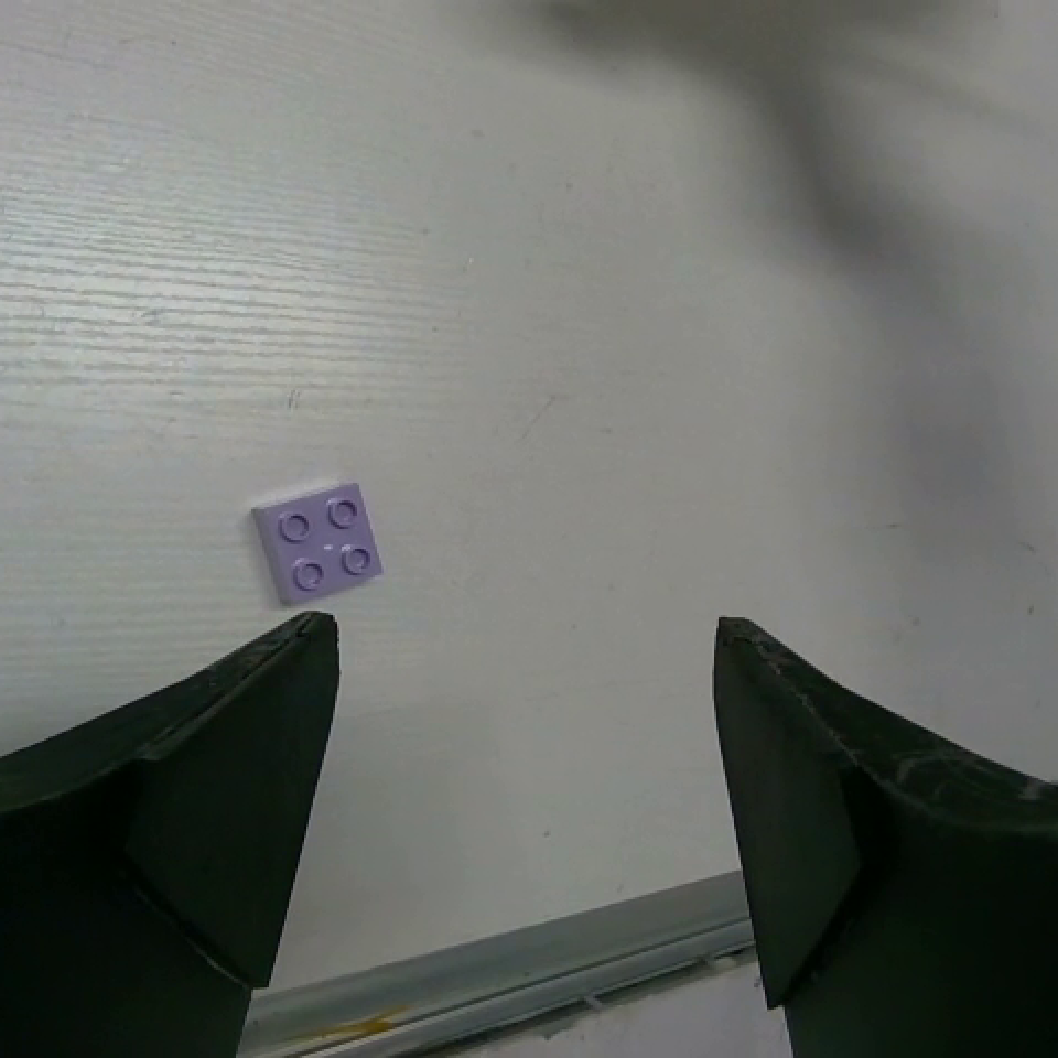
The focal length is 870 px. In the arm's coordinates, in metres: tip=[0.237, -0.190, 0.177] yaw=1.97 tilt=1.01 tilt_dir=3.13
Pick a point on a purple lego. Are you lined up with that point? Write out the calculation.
Purple lego: at (316, 538)
Spot straight below the gripper: (293, 593)
Gap right in the picture: about 0.007 m
Gap up in the picture: about 0.018 m
Picture right, in the arm's axes = (cos(yaw), sin(yaw)) = (cos(1.97), sin(1.97)) = (-0.389, 0.921)
Picture up, in the arm's axes = (-sin(yaw), cos(yaw)) = (-0.921, -0.389)
Move = gap right * picture right + gap up * picture up = 0.007 * (-0.389, 0.921) + 0.018 * (-0.921, -0.389) = (-0.019, -0.001) m
Target = tip + move = (0.237, -0.190) + (-0.019, -0.001) = (0.218, -0.191) m
Distance to move = sqrt((-0.019)^2 + (-0.001)^2) = 0.019 m
Lined up (within 0.02 m)? 0.019 < 0.02, so yes
